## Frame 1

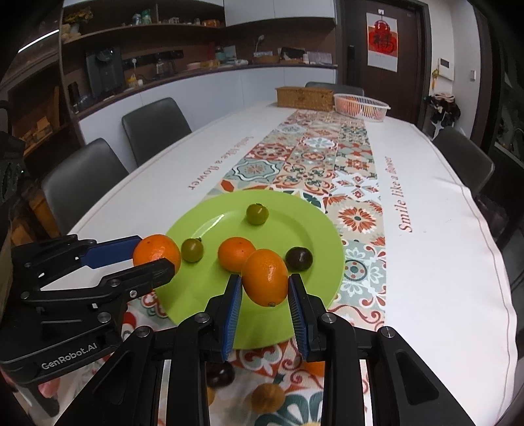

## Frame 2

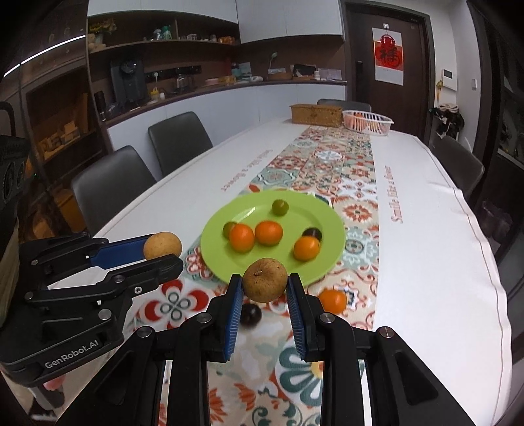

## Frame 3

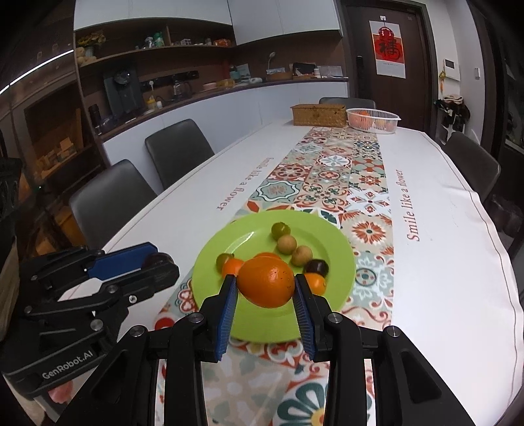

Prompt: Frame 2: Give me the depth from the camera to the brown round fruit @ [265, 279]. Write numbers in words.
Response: four inches

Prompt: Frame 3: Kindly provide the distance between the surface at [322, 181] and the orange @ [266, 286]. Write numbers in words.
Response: fifteen inches

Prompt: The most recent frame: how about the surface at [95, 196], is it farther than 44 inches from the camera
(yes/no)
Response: no

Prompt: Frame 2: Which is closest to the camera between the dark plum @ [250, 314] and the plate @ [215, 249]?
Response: the dark plum

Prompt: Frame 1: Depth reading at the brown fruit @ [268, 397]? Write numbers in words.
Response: four inches

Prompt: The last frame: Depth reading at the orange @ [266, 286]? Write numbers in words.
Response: four inches

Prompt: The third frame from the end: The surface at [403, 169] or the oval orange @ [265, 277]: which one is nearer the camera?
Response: the oval orange @ [265, 277]

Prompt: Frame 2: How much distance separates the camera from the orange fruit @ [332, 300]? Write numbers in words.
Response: eight inches

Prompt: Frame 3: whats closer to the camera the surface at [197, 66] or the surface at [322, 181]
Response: the surface at [322, 181]

